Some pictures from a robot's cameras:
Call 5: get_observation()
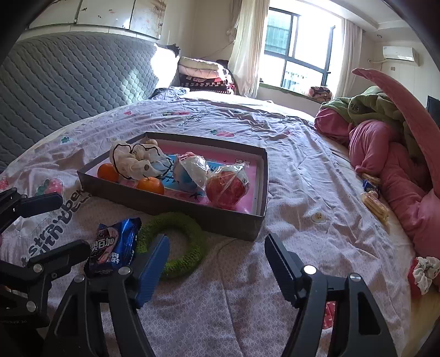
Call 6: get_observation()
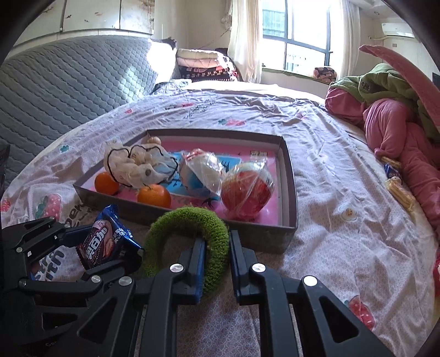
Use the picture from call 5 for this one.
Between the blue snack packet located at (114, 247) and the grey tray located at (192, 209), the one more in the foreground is the blue snack packet.
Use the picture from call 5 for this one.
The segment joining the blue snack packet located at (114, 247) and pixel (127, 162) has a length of 13.8 centimetres.
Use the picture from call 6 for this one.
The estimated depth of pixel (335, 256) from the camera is 13.8 centimetres.
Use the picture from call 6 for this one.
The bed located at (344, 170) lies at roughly 27.0 centimetres from the camera.
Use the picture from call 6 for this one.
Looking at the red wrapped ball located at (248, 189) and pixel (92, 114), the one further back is pixel (92, 114).
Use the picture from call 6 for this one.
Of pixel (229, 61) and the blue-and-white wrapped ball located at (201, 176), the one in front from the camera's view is the blue-and-white wrapped ball located at (201, 176).
